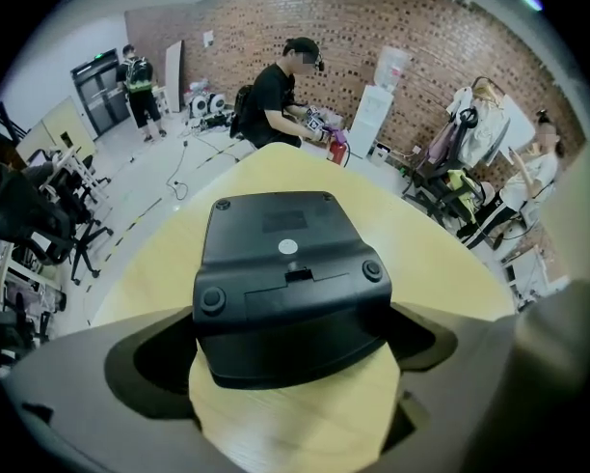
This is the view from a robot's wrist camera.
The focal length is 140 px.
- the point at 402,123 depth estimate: 130 centimeters
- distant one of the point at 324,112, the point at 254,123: the point at 324,112
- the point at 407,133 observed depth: 136 centimeters
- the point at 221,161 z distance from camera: 137 centimeters
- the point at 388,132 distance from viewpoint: 149 centimeters
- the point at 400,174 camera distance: 169 centimeters
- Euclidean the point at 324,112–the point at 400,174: 133 centimeters
